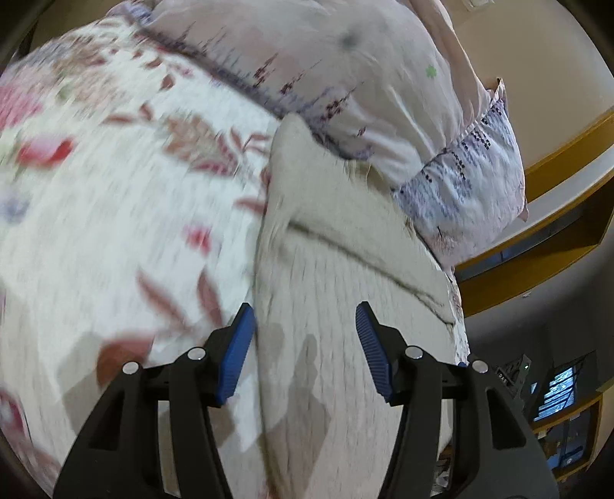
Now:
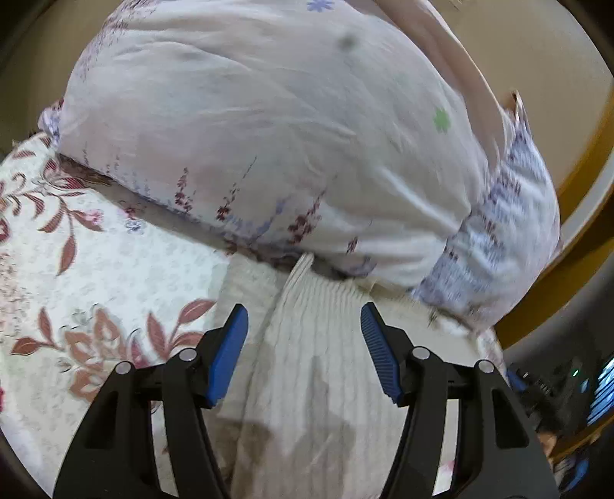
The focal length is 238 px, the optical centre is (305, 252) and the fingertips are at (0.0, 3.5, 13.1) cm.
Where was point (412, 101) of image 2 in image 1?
[414, 56]
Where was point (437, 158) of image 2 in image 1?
[424, 93]
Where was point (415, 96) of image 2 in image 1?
[416, 54]
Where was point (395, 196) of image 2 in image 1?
[395, 107]
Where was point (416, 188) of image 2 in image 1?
[408, 107]
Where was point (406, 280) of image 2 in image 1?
[393, 175]
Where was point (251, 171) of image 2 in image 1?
[316, 66]
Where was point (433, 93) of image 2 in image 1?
[428, 55]
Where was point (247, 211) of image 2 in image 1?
[303, 90]
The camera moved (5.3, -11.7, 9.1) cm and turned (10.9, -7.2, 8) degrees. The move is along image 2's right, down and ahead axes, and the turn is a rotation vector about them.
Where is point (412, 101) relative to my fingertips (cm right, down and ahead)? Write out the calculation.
In image 1: (414, 56)
Lens distortion: too large to triangulate
Depth ~ 14.3 cm
Right of the camera ~ 8.3 cm
Down from the camera ~ -11.7 cm
Offset = (right, down, depth) - fingertips = (8.3, -11.7, 14.3) - (0.0, 3.5, 13.1) = (8.3, -15.2, 1.2) cm
Between the fingers? no
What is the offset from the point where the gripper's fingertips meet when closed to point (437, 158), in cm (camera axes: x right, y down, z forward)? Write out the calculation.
In image 1: (424, 93)
Lens distortion: too large to triangulate
Depth ~ 18.0 cm
Right of the camera ~ 12.0 cm
Down from the camera ~ -8.6 cm
Offset = (right, down, depth) - fingertips = (12.0, -8.6, 18.0) - (0.0, 3.5, 13.1) = (12.0, -12.1, 4.9) cm
Between the fingers? no
